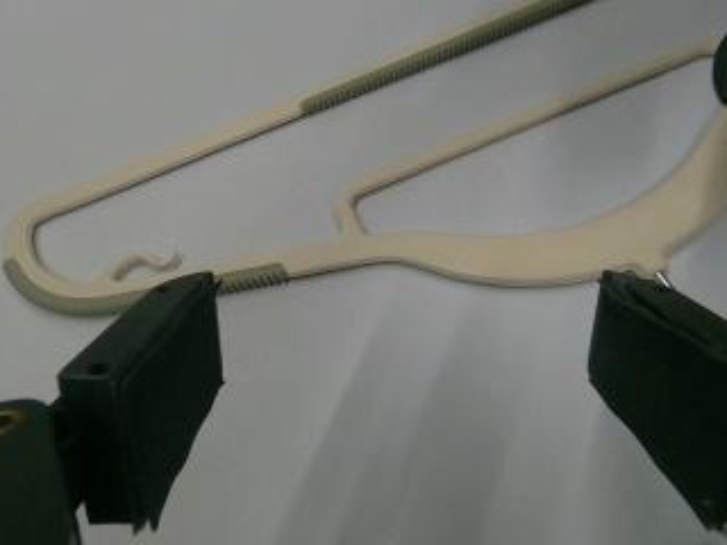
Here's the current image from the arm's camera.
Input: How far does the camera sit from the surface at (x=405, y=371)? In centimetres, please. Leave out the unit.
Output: 13.9
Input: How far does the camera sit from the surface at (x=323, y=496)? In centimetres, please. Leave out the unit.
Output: 12.7
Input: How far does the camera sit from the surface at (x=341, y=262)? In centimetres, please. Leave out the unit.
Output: 15.6
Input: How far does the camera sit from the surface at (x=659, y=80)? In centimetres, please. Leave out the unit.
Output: 17.4
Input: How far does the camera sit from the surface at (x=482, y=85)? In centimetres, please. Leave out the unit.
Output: 18.9
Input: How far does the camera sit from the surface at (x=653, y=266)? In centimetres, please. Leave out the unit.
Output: 14.0
